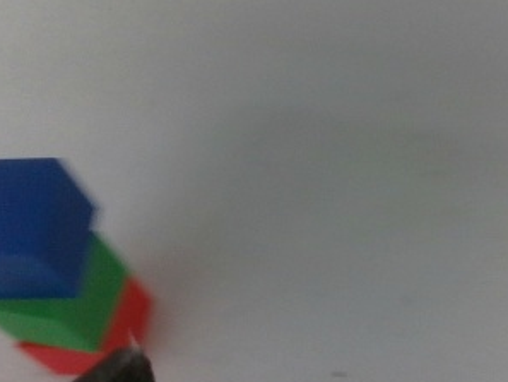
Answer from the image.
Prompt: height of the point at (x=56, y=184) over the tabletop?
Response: 14.6cm

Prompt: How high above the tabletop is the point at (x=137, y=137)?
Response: 0.0cm

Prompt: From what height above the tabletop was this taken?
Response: 43.7cm

